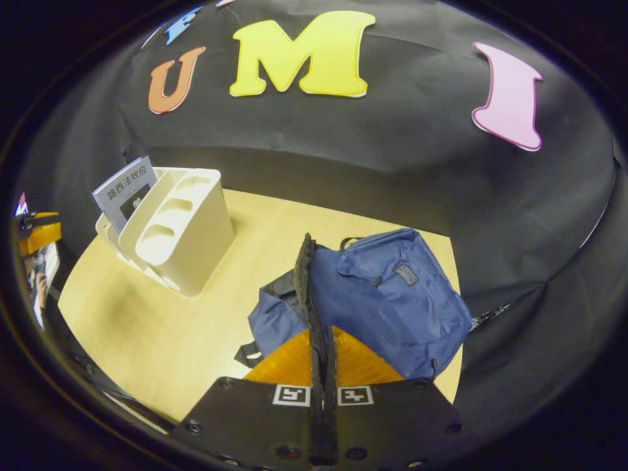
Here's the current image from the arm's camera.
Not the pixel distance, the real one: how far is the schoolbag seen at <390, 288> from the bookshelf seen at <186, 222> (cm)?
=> 37.6 cm
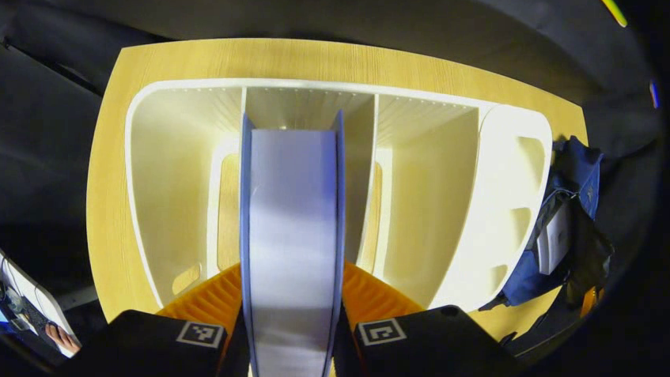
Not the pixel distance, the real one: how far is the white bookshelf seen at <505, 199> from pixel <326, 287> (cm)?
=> 16.6 cm
